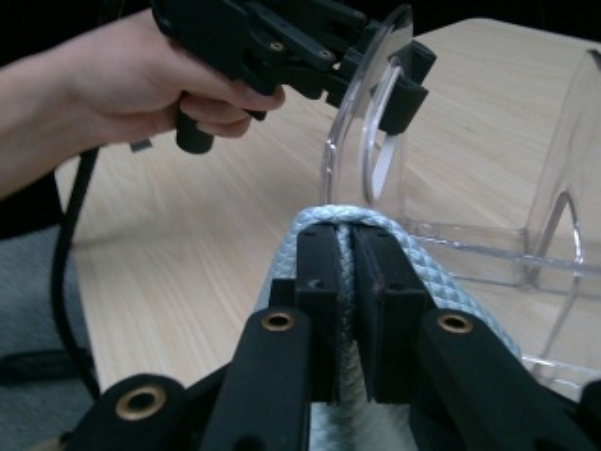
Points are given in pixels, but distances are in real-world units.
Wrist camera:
The distance separating pixel (314, 235) and pixel (162, 344) is roughly 176 millimetres.
Looking at pixel (162, 344) and pixel (314, 235), the one further back is pixel (162, 344).
Out of pixel (466, 331) and pixel (6, 143), the one further from the camera is pixel (6, 143).
The camera is separated from pixel (372, 331) by 76 millimetres.
